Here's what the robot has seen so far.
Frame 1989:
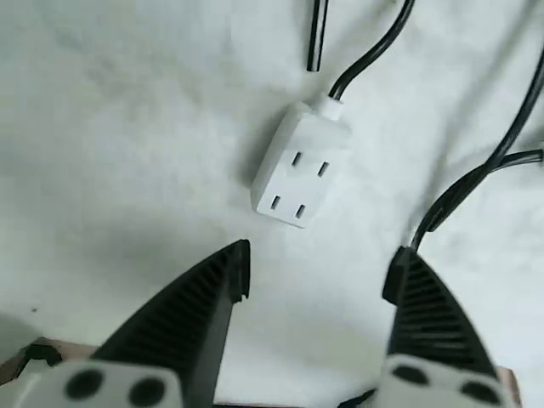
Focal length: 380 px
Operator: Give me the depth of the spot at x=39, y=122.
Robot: about 17.6 cm
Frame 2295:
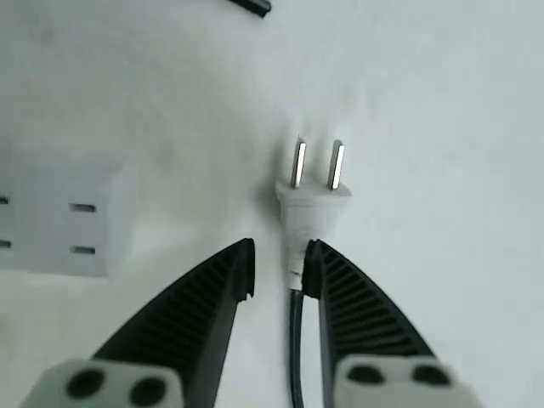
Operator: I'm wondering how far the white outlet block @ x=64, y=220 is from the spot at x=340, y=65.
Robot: about 9.2 cm
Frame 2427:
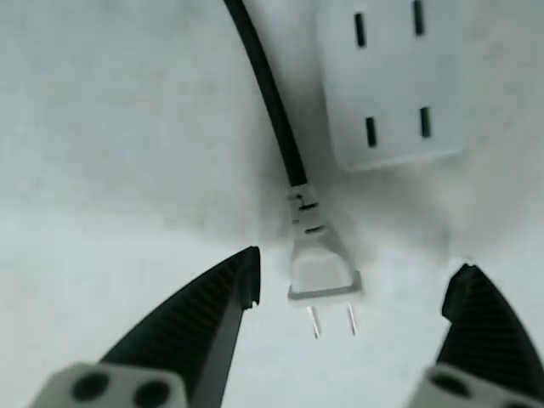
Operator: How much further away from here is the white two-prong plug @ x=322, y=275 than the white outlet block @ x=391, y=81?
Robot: about 3.0 cm
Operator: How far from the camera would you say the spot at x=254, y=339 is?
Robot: about 15.6 cm
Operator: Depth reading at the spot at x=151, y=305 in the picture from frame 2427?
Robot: about 14.9 cm
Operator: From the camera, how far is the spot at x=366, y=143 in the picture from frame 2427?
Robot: about 9.4 cm
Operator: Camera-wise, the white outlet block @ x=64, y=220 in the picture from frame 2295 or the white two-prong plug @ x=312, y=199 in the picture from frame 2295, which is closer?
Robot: the white outlet block
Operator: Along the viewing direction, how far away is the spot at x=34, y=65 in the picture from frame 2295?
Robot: about 10.9 cm
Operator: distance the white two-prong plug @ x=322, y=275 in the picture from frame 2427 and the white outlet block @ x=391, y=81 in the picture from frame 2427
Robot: about 6.0 cm
